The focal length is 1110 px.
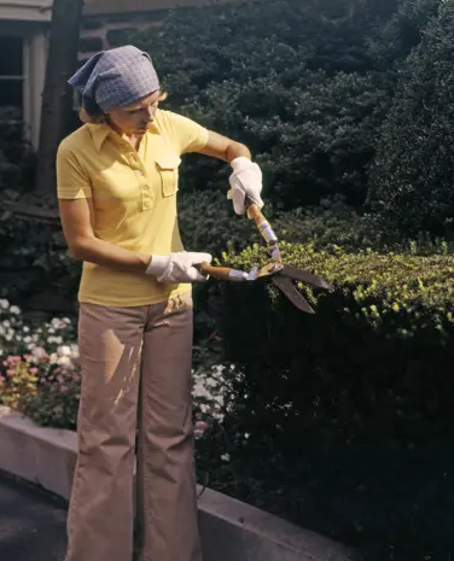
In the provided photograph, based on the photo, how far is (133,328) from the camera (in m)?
4.06

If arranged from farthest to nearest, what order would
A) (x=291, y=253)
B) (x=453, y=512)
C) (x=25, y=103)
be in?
1. (x=25, y=103)
2. (x=291, y=253)
3. (x=453, y=512)

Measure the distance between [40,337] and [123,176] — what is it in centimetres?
317

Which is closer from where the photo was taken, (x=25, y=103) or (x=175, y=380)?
(x=175, y=380)

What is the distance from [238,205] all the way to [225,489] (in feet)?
4.39

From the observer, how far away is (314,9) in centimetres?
817

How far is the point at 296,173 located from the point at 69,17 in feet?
11.1

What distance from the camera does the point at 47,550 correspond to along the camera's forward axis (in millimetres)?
4796

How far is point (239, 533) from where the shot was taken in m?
4.39

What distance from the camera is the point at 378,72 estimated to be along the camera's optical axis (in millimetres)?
6757

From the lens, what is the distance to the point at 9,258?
8.11m

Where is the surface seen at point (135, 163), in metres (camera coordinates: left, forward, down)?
(0.33, 4.00, -0.42)

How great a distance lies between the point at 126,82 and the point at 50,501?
7.82 ft

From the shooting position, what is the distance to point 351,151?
6.29 m

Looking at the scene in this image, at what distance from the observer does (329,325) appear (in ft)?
12.7

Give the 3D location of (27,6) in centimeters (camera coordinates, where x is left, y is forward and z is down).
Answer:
(208, 1149, -286)

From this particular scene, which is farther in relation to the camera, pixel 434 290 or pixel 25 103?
pixel 25 103

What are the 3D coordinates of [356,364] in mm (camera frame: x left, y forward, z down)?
(-445, 3810, 290)

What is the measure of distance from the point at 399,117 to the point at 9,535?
2611 millimetres

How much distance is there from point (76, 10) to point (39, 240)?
222 centimetres

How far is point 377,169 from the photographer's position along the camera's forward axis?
5319 mm

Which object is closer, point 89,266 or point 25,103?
point 89,266

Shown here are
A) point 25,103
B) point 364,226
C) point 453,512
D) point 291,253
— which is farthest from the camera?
point 25,103
